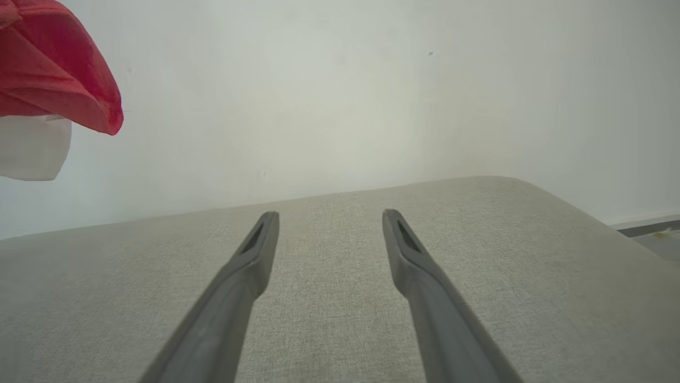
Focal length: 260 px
From this vantage point, how far off is point (311, 15)? In metres, please. No need to be exact.
approximately 0.46 meters

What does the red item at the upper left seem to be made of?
It seems to be made of fabric.

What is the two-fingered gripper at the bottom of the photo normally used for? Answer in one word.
Grasping

what is distance of the pale wall at (340, 80) to the camera
In metres, please. No need to be exact.
approximately 0.50 meters

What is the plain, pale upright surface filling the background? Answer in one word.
Wall

Can you measure the pale wall at (340, 80) to point (119, 220)? In metres, please. No need to be exact.
approximately 0.60 meters

